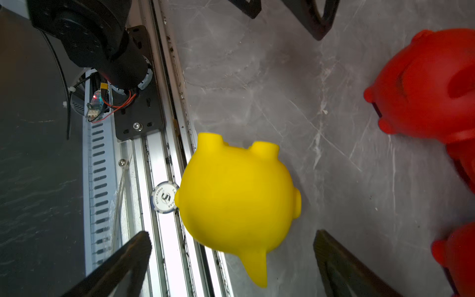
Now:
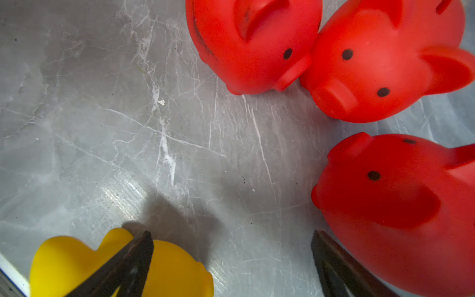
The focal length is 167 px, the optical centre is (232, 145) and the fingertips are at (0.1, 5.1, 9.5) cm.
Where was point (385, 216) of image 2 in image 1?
out of view
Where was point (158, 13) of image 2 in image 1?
[342, 58]
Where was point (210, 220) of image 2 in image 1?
[333, 209]
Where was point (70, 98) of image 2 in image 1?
[269, 84]
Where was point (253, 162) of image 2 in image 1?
[383, 188]
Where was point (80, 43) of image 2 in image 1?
[286, 56]
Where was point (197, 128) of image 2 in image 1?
[345, 140]
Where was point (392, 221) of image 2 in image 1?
out of view
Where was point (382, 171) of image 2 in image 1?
out of view
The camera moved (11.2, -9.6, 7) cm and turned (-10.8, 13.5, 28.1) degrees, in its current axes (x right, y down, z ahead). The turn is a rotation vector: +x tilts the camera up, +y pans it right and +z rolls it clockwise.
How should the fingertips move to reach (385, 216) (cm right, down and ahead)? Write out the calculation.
Same point in image 1: out of view, so can't triangulate
Estimated depth ≈ 10.4 cm
Right of the camera ≈ 9.6 cm
Down from the camera ≈ 4.2 cm
From the fingertips = (right, down, depth) - fingertips = (9.6, 4.2, 10.4) - (0.1, 5.1, 9.5) = (9.5, -0.9, 0.9) cm
Would the fingertips close on that exact spot? no
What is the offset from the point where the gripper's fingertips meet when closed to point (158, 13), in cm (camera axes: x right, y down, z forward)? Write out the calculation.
Same point in image 1: (342, 58)
Lens distortion: small
Corrected for the turn = (342, 58) rotated by (10.8, -13.5, -28.1) degrees = (244, -12)
Parallax in x = 244 - 158 = 86 px
Pixels from centre = 244 - 232 = 12 px
Depth = (focal length × move right - pixels from centre × move ahead) / parallax = (167 × 11.2 - 12 × 7) / 86 = (1870.4 - 84) / 86 = 1786.4 / 86 = 20.8 cm
Right of the camera ≈ -9.2 cm
Down from the camera ≈ -15.4 cm
From the fingertips = (right, down, depth) - fingertips = (-9.2, -15.4, 20.8) - (0.1, 5.1, 9.5) = (-9.3, -20.5, 11.3) cm
Would the fingertips close on that exact spot? no
